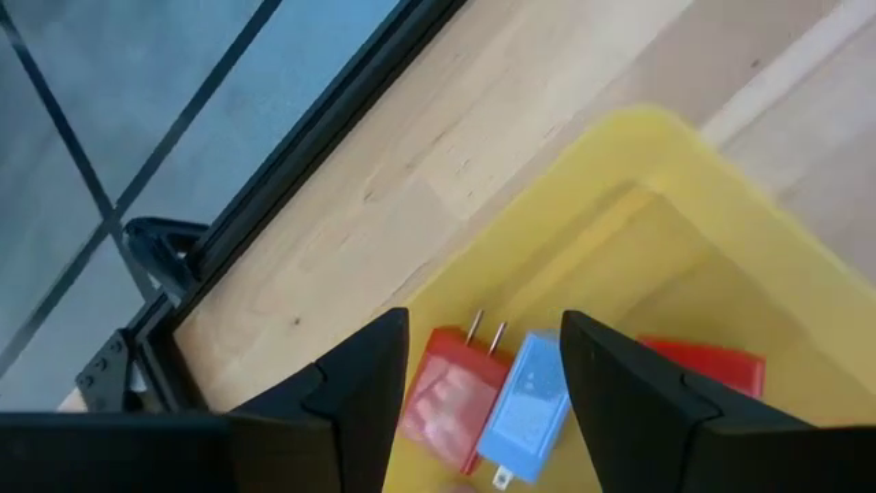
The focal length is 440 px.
remaining end effector advance to the yellow tray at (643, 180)? -> 0.116 meters
Looking at the gripper, is the blue plug at (527, 403) off to its left or its right? -> right
relative position of the red plug at (445, 399) wrt fingertips in gripper coords -> left: 0.009 meters / down: 0.083 meters / forward: 0.077 meters
